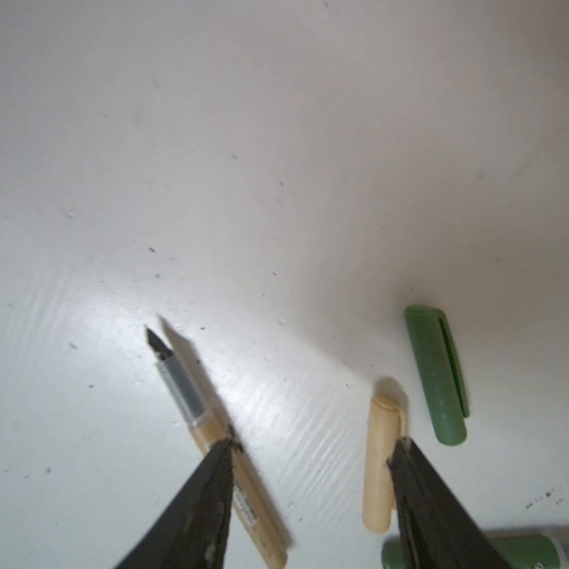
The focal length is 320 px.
1. If you were aiming the camera, would you swing it left or right to put the beige pen cap at 381,458 dead centre?
right
2. Which half of the picture would contain the beige pen cap at 381,458, right or left, after a flip that keeps the left and right edges where they are?
right
3. Counting pixel columns from the left edge, does the green cap at 435,375 come before the middle column?
no
